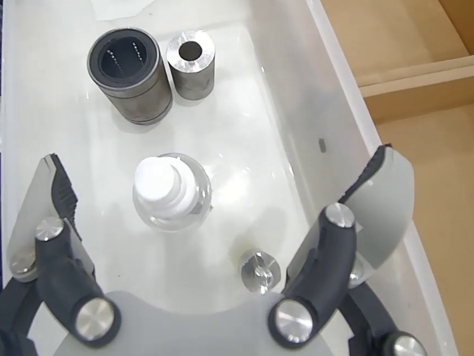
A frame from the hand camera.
After mirroring the image top-to-bottom, is the metal cylinder seen at (125, 64) on the left or right side?

left

To push the metal cylinder seen at (125, 64) off the farther of the photo's left and right edges, which side of it do I poke, right or left?

left

